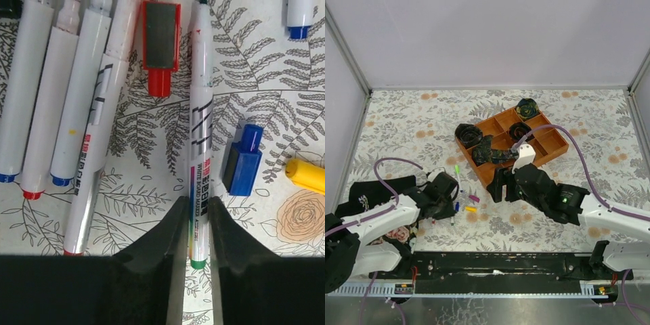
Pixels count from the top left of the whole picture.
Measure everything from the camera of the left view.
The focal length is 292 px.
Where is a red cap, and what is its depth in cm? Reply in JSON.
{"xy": [159, 41], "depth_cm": 10.5}
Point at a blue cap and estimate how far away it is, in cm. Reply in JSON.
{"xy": [244, 160], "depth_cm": 13.2}
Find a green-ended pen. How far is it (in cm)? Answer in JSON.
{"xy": [201, 122], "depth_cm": 12.5}
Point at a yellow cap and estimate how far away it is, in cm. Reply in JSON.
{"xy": [322, 177], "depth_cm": 15.0}
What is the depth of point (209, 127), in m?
0.127
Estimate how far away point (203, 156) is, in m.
0.131
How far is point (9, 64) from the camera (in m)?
0.107
